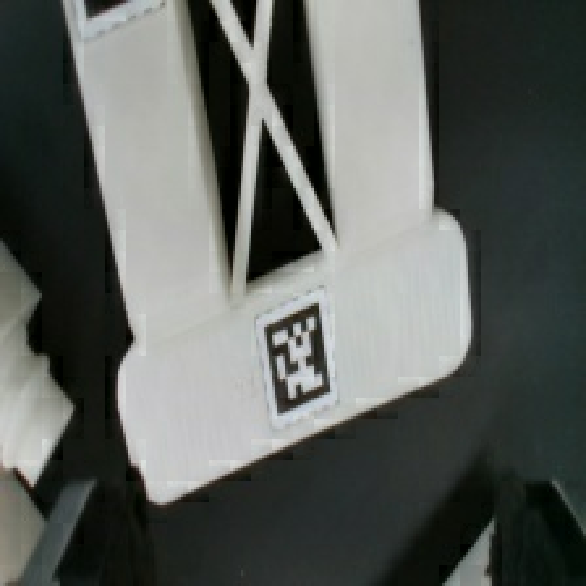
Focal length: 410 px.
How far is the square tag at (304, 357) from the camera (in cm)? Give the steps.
Physical span ≈ 2.5 cm
Opposite edges: (261, 364), (331, 353)
Span in the image = √((331 − 261)² + (364 − 353)²) = 71 px
Depth = focal length × physical span / span in the image = 410 × 2.5 / 71 = 14.4 cm
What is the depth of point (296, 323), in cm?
14.4
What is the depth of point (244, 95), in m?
0.153
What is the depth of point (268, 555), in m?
0.181
